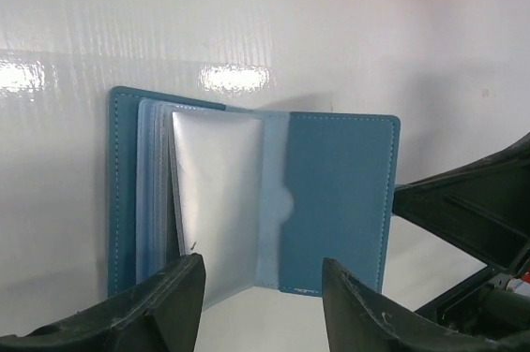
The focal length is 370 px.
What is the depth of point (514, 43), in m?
0.407
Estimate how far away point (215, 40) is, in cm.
18.8
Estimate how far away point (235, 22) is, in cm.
19.4
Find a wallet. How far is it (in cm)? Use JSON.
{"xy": [267, 192], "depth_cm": 20.0}
